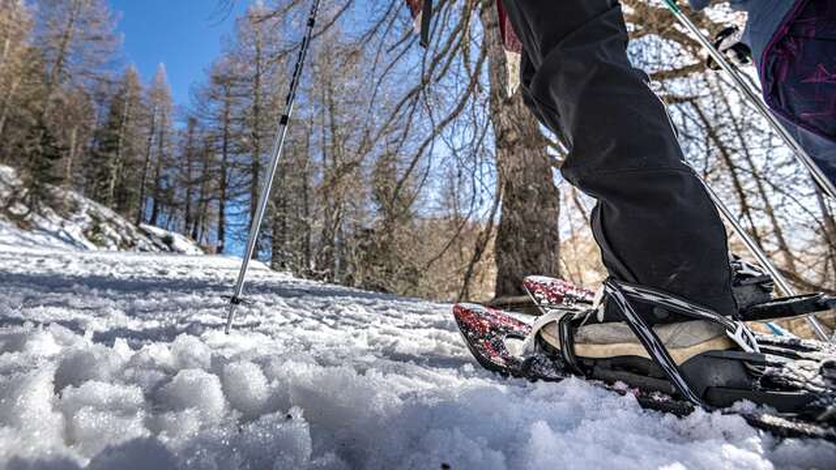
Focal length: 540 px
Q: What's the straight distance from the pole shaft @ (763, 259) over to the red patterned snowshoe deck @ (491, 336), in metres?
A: About 0.688 meters.
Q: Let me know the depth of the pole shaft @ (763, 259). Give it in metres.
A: 1.092 meters from the camera.
